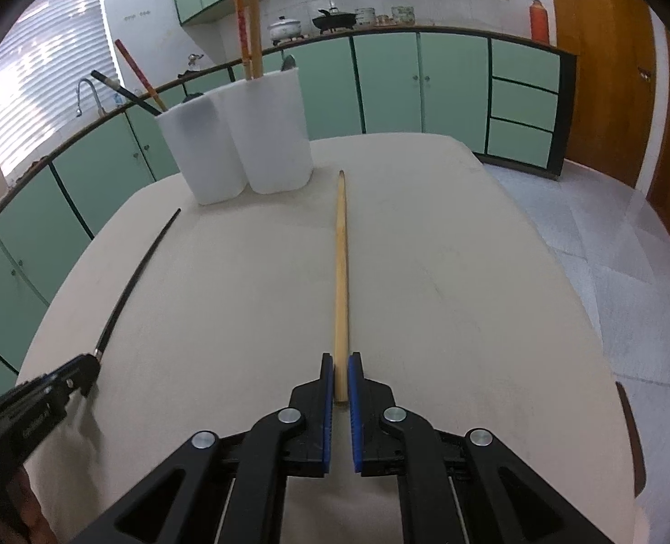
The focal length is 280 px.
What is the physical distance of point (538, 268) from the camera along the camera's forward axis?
151mm

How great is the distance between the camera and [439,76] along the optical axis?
3.634ft

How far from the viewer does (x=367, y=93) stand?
1355 mm

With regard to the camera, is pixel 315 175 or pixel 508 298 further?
pixel 315 175

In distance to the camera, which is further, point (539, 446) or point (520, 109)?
point (520, 109)

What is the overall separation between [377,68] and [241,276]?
1.544 metres

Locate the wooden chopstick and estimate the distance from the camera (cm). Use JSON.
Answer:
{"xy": [341, 262], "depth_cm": 17.8}

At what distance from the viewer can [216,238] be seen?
0.233 metres

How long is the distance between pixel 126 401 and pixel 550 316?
0.875ft

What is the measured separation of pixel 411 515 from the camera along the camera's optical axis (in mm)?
38

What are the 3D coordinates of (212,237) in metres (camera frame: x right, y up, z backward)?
(-0.111, 0.033, -0.235)

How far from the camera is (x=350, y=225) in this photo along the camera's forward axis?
211 mm

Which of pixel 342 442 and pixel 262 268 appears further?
pixel 262 268

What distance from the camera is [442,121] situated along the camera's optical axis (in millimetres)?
1288

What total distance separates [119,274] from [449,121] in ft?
5.159

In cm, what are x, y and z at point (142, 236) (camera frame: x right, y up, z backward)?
(-23.2, 4.7, -27.7)

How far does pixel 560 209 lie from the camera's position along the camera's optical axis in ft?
3.228

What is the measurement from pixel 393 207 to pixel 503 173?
142.9 cm
